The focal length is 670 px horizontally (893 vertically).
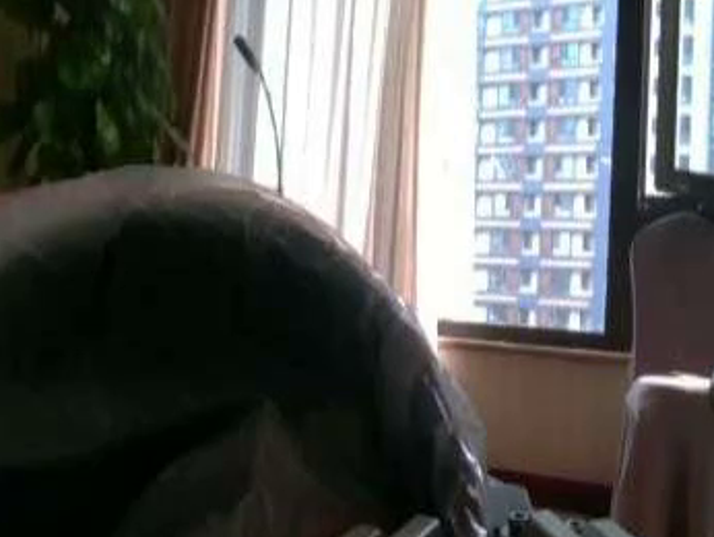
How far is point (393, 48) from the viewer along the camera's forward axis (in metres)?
2.941

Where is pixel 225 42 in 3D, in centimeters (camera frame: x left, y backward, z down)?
(62.8, -337.6, -82.5)

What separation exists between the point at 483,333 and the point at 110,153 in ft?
5.083

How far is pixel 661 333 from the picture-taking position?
2336mm

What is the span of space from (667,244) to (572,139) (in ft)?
1.896

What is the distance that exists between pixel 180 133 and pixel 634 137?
2.083 meters

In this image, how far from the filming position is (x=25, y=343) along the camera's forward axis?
0.692 ft

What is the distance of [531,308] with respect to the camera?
2.829 m

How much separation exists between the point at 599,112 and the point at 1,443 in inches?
112.52

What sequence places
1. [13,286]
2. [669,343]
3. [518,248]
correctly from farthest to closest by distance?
[518,248]
[669,343]
[13,286]

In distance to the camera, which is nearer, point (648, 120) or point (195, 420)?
point (195, 420)

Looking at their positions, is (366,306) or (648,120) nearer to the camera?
(366,306)

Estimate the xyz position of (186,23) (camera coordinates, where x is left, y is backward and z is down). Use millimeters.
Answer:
(817, -3385, -890)

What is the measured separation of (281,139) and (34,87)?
101.8 cm

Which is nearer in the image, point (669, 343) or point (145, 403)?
point (145, 403)

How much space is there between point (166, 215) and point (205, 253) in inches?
0.59

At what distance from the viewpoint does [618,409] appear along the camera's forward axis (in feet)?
8.056

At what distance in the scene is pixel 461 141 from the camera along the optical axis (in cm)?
297.8

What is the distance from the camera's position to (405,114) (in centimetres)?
286.8

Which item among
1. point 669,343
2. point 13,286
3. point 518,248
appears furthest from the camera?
point 518,248

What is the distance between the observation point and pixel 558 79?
112.07 inches

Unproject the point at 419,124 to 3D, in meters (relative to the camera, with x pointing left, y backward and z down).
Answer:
(-0.270, -2.818, -0.450)

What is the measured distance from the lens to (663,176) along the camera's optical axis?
2400 millimetres
